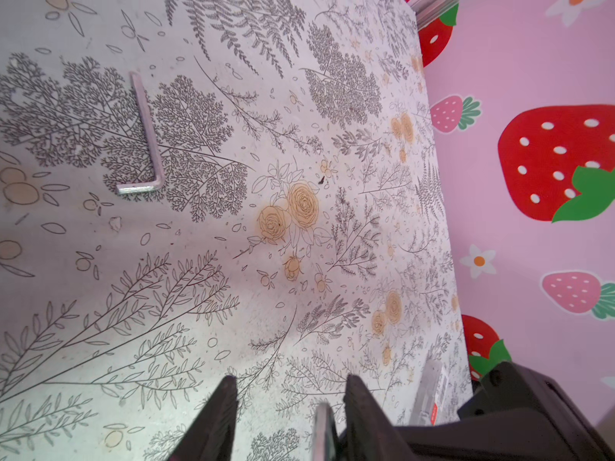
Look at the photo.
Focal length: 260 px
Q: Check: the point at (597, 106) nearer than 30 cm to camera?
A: No
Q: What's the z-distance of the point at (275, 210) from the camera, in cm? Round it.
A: Looks like 21 cm.
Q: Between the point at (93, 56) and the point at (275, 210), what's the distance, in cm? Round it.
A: The distance is about 14 cm.
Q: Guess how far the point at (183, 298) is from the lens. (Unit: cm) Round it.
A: It's 15 cm away.
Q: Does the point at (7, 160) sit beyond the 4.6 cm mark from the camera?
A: Yes
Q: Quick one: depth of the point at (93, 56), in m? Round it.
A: 0.14 m.
